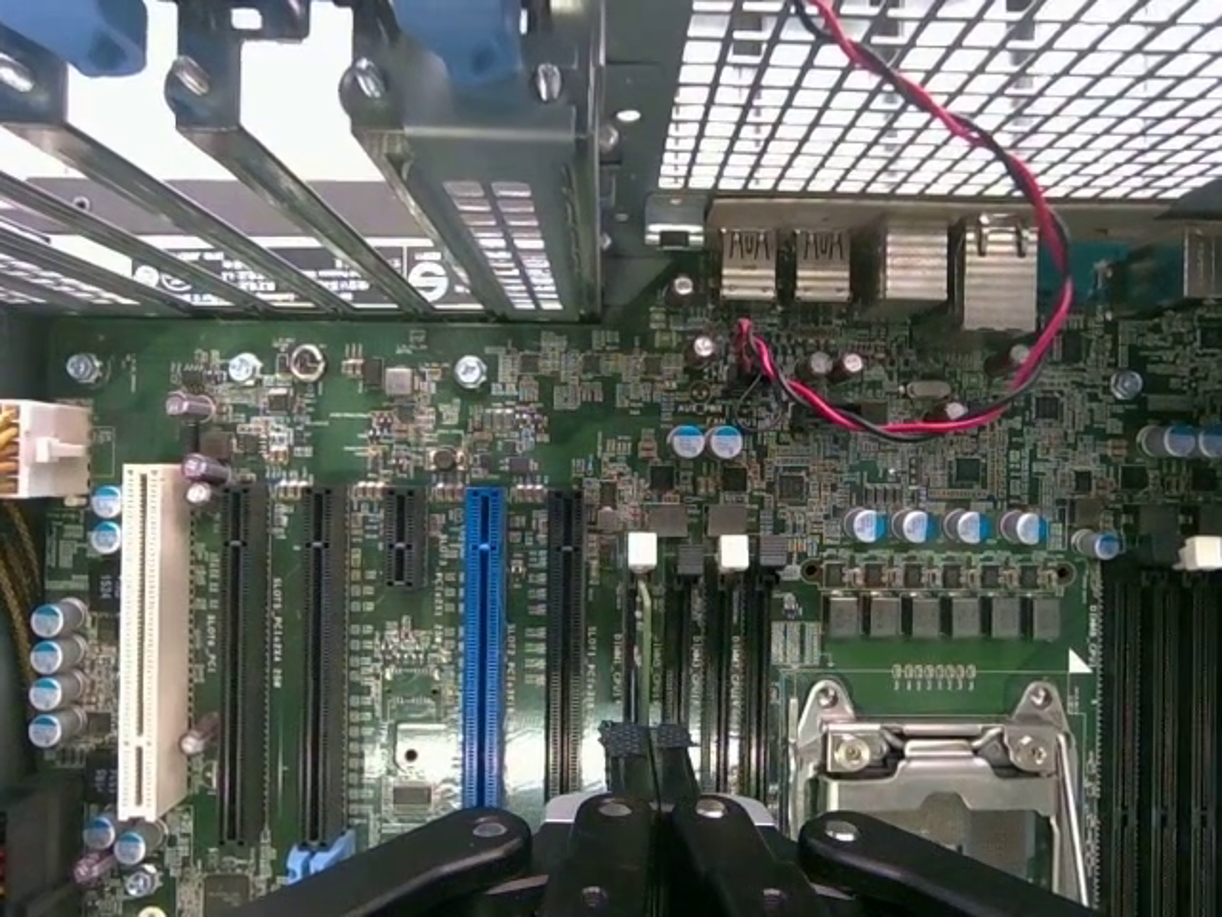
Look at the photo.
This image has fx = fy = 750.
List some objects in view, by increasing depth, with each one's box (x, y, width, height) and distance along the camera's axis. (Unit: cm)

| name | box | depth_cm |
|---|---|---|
| white power connector | [0, 399, 92, 100] | 17.8 |
| white expansion slot | [118, 464, 73, 356] | 18.2 |
| silver cylindrical capacitor | [181, 453, 52, 32] | 18.4 |
| silver cylindrical capacitor | [164, 392, 52, 30] | 18.5 |
| silver cylindrical capacitor | [27, 707, 61, 42] | 18.6 |
| black memory slot | [218, 485, 51, 361] | 18.6 |
| silver cylindrical capacitor | [29, 669, 59, 44] | 18.6 |
| silver cylindrical capacitor | [31, 634, 57, 40] | 18.6 |
| silver cylindrical capacitor | [31, 598, 57, 40] | 18.6 |
| silver cylindrical capacitor | [115, 821, 51, 46] | 18.7 |
| silver cylindrical capacitor | [892, 508, 42, 36] | 18.8 |
| blue expansion slot | [462, 487, 44, 319] | 18.9 |
| silver cylindrical capacitor | [842, 508, 44, 36] | 18.9 |
| black expansion slot | [384, 487, 44, 103] | 18.9 |
| silver cylindrical capacitor | [999, 510, 45, 36] | 18.9 |
| silver cylindrical capacitor | [943, 510, 44, 34] | 18.9 |
| black memory slot | [300, 487, 48, 357] | 19.2 |
| silver cylindrical capacitor | [1071, 529, 52, 33] | 19.2 |
| black memory slot | [544, 491, 42, 308] | 19.3 |
| silver cylindrical capacitor | [1138, 426, 61, 32] | 19.4 |

